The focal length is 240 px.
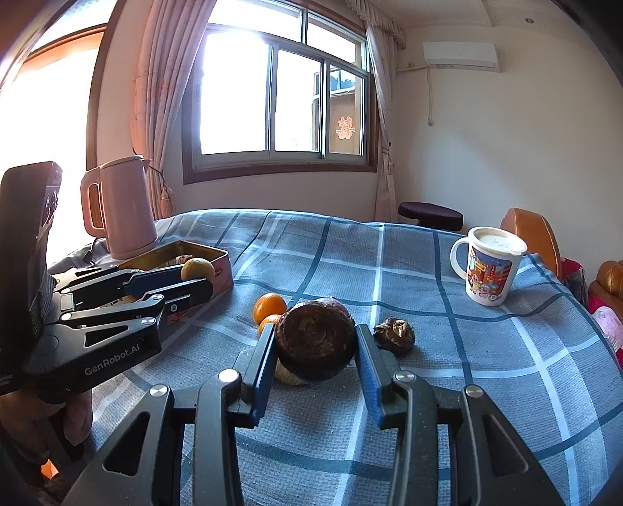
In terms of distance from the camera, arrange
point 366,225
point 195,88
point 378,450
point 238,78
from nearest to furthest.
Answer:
point 378,450 → point 366,225 → point 195,88 → point 238,78

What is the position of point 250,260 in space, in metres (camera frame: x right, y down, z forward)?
(-0.105, -0.012, 0.390)

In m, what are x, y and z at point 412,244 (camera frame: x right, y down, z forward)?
(0.174, -0.042, 0.398)

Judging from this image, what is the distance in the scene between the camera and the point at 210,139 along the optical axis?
1.182 meters

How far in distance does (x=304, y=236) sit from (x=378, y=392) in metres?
0.386

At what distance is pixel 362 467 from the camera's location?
112mm

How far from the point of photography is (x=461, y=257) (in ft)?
1.153

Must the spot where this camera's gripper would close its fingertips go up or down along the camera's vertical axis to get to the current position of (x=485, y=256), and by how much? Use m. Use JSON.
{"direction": "up", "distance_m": 0.052}

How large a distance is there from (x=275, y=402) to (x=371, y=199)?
2397mm

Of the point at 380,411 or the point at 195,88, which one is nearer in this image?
the point at 380,411

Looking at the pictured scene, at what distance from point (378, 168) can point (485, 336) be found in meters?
2.339

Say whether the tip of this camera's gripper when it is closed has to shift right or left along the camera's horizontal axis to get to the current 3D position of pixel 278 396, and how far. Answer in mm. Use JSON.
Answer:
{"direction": "left", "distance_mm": 30}

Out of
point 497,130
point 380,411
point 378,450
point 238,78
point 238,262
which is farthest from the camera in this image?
point 497,130

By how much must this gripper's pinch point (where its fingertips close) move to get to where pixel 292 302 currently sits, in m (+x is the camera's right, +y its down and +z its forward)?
(-0.029, 0.008, 0.174)

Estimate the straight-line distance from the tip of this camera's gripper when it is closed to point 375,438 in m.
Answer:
0.094

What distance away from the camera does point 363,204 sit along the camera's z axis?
227.2cm

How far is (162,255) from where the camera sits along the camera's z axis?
0.361 m

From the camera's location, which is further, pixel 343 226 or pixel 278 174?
pixel 278 174

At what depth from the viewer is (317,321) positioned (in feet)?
0.353

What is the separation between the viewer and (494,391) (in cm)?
15.5

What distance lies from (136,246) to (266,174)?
1162 mm

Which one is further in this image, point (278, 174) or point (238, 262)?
point (278, 174)

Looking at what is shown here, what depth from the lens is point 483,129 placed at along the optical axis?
155.3 centimetres

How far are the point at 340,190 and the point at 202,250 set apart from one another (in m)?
1.793

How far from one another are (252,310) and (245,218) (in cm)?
27.9

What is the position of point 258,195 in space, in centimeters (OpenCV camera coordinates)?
(-35.8, -46.6, 146.0)

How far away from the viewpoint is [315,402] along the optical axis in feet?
0.557
